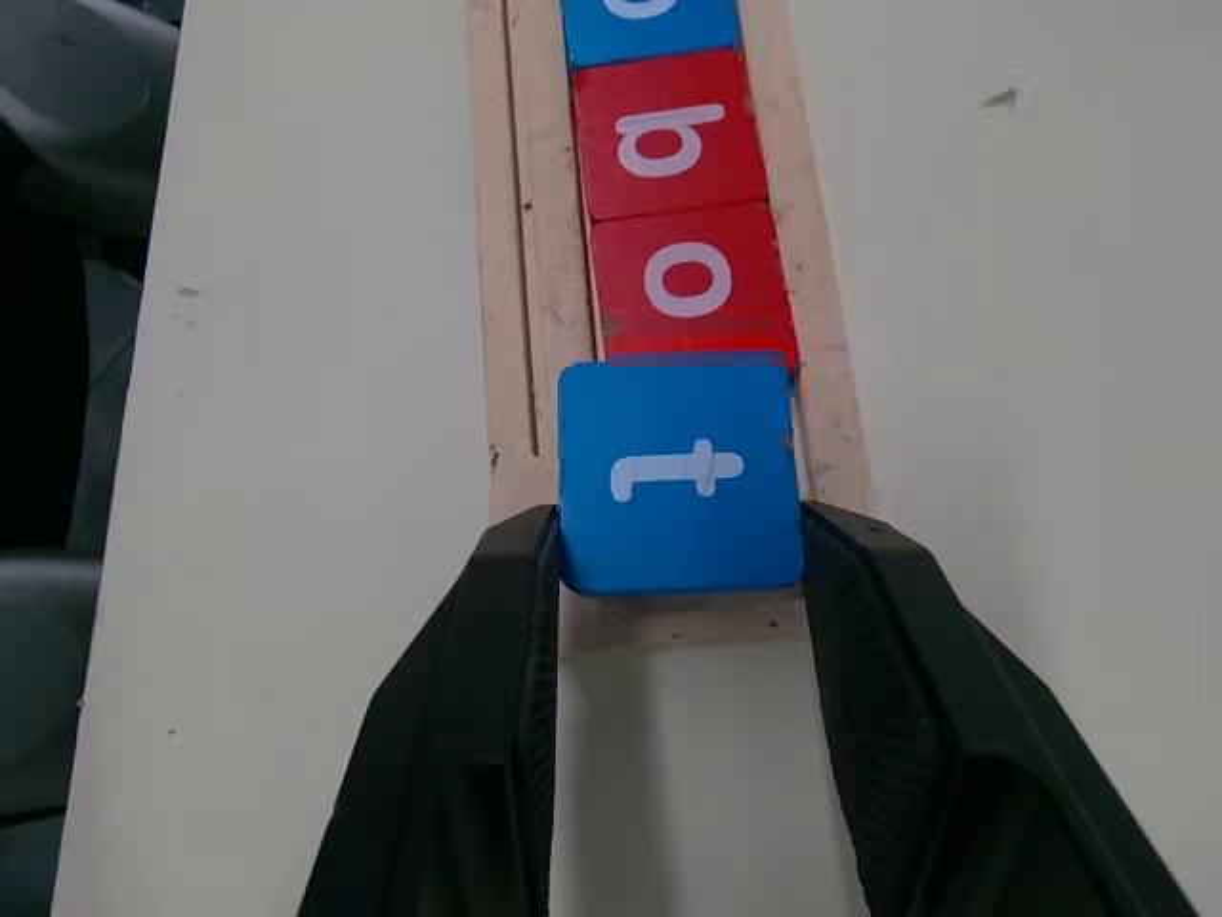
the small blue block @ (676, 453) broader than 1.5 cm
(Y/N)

Y

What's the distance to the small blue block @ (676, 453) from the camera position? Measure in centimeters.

approx. 9.9 cm

